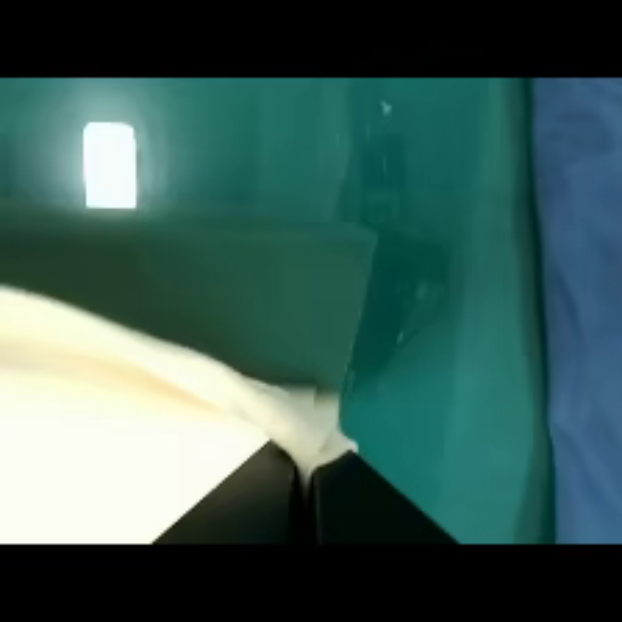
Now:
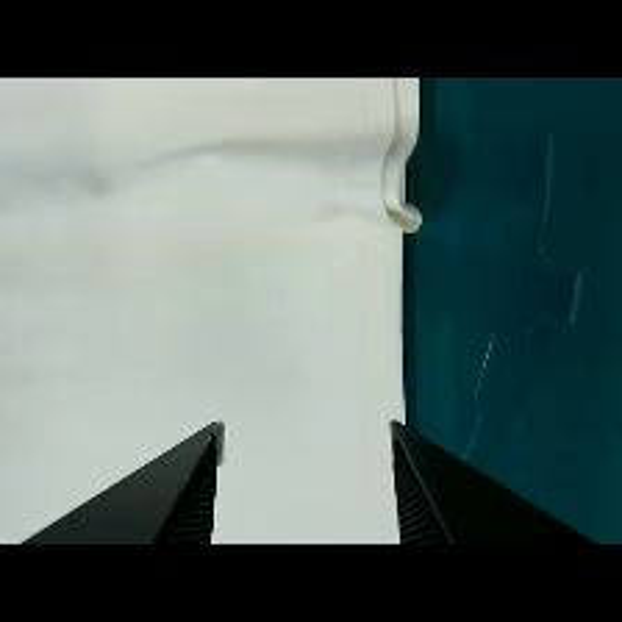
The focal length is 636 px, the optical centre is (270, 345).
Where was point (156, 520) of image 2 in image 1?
on the gripper
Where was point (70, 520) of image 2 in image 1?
on the gripper
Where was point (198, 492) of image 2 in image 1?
on the gripper
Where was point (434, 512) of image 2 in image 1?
on the gripper
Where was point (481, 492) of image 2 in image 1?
on the gripper
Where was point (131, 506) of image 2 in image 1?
on the gripper
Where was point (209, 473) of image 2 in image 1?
on the gripper
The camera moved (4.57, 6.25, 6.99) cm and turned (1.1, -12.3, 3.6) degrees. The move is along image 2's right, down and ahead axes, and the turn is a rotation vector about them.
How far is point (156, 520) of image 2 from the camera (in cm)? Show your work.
Same point in image 1: it moves with the camera, so can't triangulate
Depth by eye: about 11.5 cm
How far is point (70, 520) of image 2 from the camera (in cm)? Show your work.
Same point in image 1: it moves with the camera, so can't triangulate
Depth by eye: about 10.8 cm
